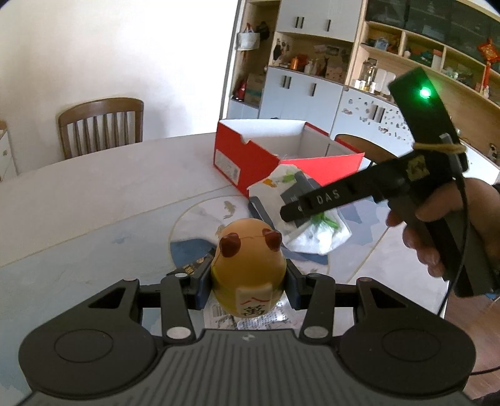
From the image, the width of the yellow toy is estimated at 37 mm.
In this photo, of the white plastic packet near column 315, row 240 and the red cardboard box, the more distant one is the red cardboard box.
Looking through the camera, the yellow toy is about 107 mm away.
